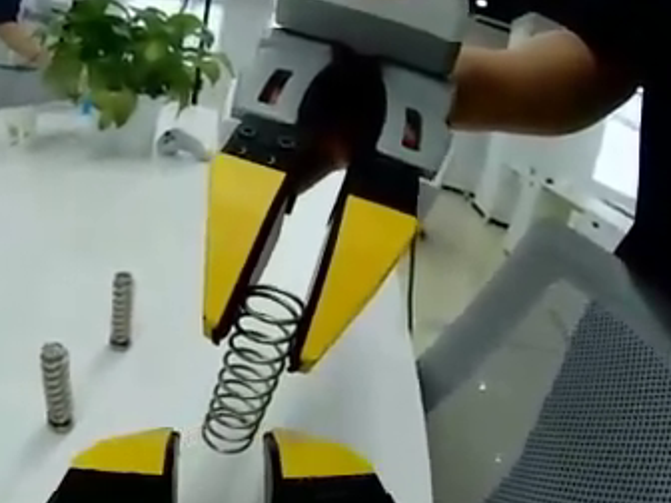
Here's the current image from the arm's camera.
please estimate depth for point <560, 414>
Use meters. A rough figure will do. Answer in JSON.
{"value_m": 0.23}
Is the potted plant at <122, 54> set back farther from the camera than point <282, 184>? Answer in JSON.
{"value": true}
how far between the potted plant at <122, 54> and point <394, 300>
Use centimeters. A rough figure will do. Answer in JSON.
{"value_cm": 64}
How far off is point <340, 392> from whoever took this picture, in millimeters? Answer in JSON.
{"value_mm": 295}
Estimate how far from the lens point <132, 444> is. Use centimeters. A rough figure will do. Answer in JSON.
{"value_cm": 8}
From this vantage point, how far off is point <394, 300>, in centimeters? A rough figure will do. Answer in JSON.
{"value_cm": 45}
